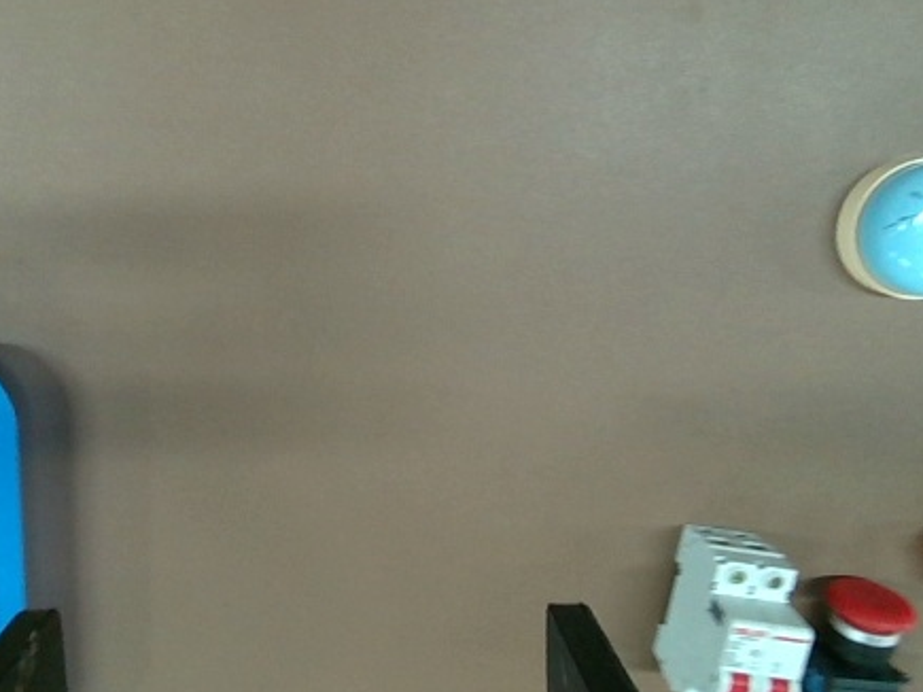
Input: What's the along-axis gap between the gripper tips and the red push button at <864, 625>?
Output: Roughly 20.5 cm ahead of the tips.
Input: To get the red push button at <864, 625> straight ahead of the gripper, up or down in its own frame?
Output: Shift down.
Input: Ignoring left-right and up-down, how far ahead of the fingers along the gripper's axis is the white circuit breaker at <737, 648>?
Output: Looks like 17.6 cm.
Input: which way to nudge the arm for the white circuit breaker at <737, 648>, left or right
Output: Right!
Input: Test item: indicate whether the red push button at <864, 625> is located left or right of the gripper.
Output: Looks like right.
